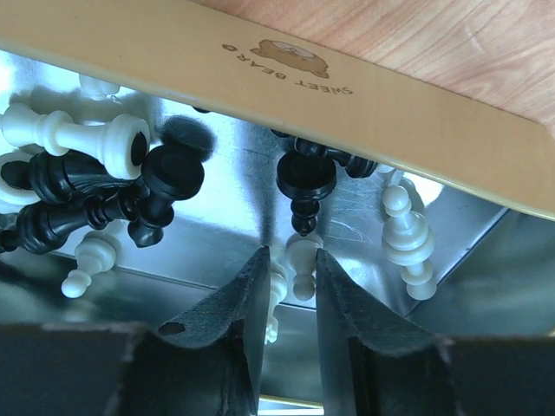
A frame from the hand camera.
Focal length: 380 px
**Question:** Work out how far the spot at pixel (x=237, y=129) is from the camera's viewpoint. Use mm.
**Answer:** 124 mm.

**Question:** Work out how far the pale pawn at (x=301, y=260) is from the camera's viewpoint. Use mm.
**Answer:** 149 mm.

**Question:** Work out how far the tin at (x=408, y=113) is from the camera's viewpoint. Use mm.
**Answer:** 88 mm.

